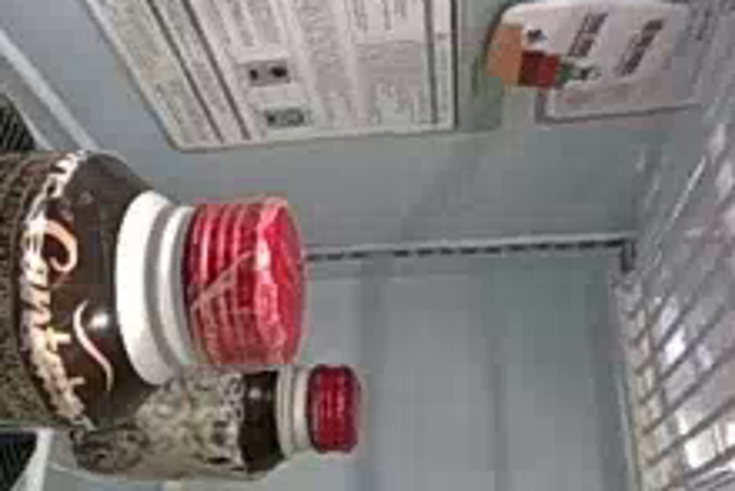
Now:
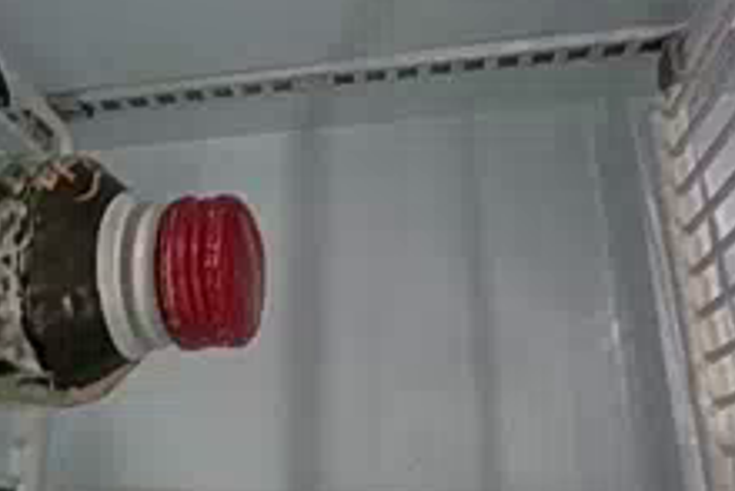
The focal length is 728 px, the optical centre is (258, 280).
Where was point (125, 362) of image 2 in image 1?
[282, 458]
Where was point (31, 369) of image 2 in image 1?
[237, 462]
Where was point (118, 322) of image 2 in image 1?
[284, 436]
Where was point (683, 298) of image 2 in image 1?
[633, 421]
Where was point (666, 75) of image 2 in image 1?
[624, 264]
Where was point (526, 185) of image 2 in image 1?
[529, 331]
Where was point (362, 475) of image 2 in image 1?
out of view
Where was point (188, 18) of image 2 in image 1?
[299, 217]
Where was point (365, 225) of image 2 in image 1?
[414, 354]
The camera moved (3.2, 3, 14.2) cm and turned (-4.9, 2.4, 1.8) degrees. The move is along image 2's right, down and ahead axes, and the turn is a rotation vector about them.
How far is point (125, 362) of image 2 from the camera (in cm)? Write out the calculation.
Match in image 1: (282, 458)
Lens distortion: small
Without the rotation = (282, 458) rotated by (4.9, -2.4, -1.8) degrees = (256, 393)
Parallax in x = 256 - 125 = 131 px
Pixels from centre = 256 - 258 = -2 px
Depth = (focal length * move right - pixels from centre * move ahead) / parallax = (728 * 3.2 - (-2) * 14.2) / 131 = (2329.6 - (-28.4)) / 131 = 2358 / 131 = 18.0 cm
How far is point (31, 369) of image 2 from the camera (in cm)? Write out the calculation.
Match in image 1: (237, 462)
Lens distortion: small
Without the rotation = (237, 462) rotated by (4.9, -2.4, -1.8) degrees = (212, 398)
Parallax in x = 212 - 31 = 181 px
Pixels from centre = 212 - 258 = -46 px
Depth = (focal length * move right - pixels from centre * move ahead) / parallax = (728 * 3.2 - (-46) * 14.2) / 181 = (2329.6 - (-653.2)) / 181 = 2982.8 / 181 = 16.5 cm
